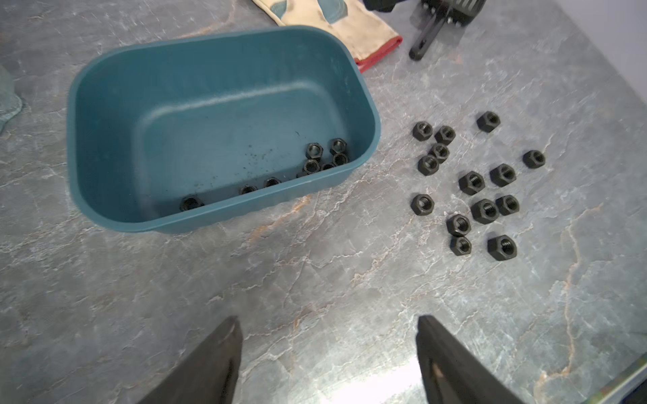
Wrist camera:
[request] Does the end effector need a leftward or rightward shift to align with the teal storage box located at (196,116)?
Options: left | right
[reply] left
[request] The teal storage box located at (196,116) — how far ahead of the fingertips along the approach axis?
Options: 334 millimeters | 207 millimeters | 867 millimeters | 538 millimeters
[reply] 207 millimeters
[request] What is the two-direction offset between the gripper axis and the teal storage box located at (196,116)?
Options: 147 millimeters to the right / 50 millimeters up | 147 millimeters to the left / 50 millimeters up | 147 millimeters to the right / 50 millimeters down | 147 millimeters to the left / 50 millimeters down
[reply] 147 millimeters to the left / 50 millimeters up
